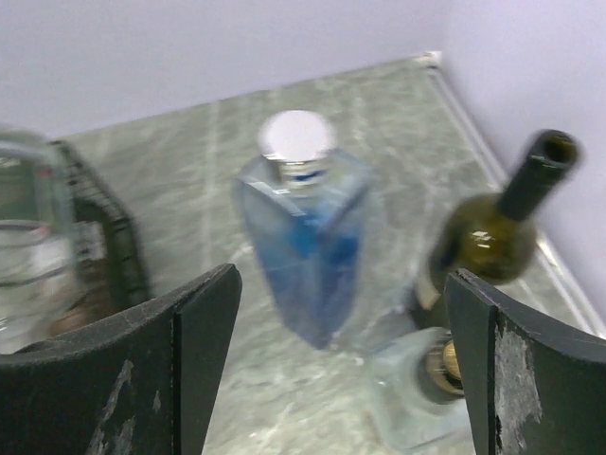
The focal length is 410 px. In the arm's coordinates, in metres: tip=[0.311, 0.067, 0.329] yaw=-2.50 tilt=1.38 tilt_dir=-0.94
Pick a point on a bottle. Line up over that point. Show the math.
Bottle: at (486, 242)
Going straight down, the gripper lands at: (338, 392)
Error right in the picture ≈ 0.102 m
Error up in the picture ≈ 0.077 m
Picture right, in the arm's axes = (cos(yaw), sin(yaw)) = (cos(-2.50), sin(-2.50)) = (-0.801, -0.598)
Picture up, in the arm's axes = (-sin(yaw), cos(yaw)) = (0.598, -0.801)
Move = error right × picture right + error up × picture up = 0.102 × (-0.801, -0.598) + 0.077 × (0.598, -0.801) = (-0.036, -0.123) m
New position = tip + move = (0.311, 0.067) + (-0.036, -0.123) = (0.275, -0.056) m
Distance to move = √((-0.036)² + (-0.123)²) = 0.128 m
Lined up to begin with (within 0.02 m)? 0.128 ≥ 0.02, so no
